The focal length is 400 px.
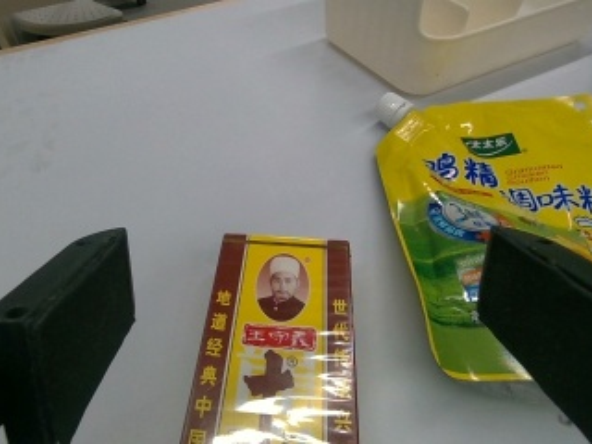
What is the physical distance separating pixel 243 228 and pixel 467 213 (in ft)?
0.371

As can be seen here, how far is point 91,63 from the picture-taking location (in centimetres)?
33.5

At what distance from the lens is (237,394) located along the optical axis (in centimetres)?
13.8

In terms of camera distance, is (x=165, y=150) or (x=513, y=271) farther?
(x=165, y=150)

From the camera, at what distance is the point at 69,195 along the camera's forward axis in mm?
230

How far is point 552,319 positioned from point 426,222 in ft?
0.399

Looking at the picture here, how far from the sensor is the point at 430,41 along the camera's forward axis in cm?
26.9

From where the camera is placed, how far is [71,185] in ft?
0.771

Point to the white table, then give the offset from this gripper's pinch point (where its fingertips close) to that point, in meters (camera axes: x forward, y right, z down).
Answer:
(100, 139), offset (0.152, -0.135, -0.064)

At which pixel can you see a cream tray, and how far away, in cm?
[443,36], 29.4 cm

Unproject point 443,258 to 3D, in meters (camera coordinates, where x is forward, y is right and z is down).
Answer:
(0.182, 0.064, 0.016)

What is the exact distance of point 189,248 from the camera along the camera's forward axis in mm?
208

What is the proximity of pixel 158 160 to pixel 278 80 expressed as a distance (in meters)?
0.125

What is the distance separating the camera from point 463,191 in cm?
22.9

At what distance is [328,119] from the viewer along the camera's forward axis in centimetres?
29.0

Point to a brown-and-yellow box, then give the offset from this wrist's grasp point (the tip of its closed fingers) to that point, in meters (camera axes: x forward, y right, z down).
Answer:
(278, 352), offset (0.036, -0.007, 0.041)

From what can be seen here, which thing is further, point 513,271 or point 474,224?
point 474,224

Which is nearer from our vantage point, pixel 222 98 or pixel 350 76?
pixel 222 98

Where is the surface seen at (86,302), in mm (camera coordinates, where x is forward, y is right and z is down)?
(71, -39, 15)

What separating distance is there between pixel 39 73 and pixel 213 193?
0.714 feet

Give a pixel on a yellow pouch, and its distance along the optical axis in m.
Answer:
(509,195), 0.238 m
